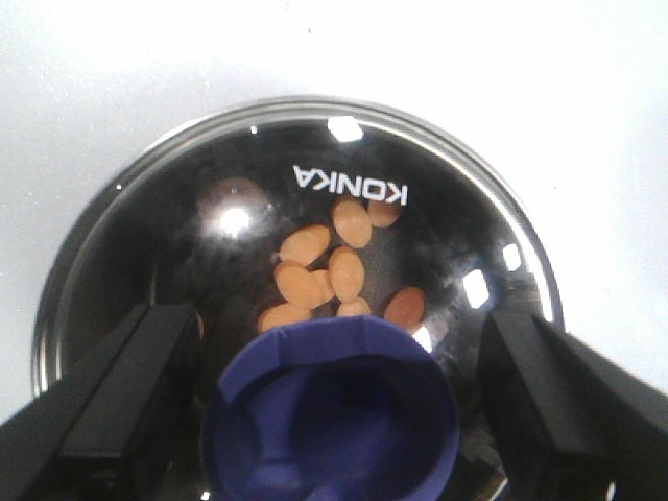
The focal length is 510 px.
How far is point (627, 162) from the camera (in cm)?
26.5
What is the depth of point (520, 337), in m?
0.097
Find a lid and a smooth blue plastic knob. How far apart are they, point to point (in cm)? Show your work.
Lid: at (295, 209), depth ≈ 23.7 cm
Smooth blue plastic knob: at (332, 409), depth ≈ 12.6 cm
Offset in the image plane ≈ 5.6 cm
Depth offset = 23.7 − 12.6 = 11.1 cm
Distance = √(offset in the image plane² + depth offset²) = √(5.6² + 11.1²) = 12.4 cm
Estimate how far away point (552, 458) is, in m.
0.072
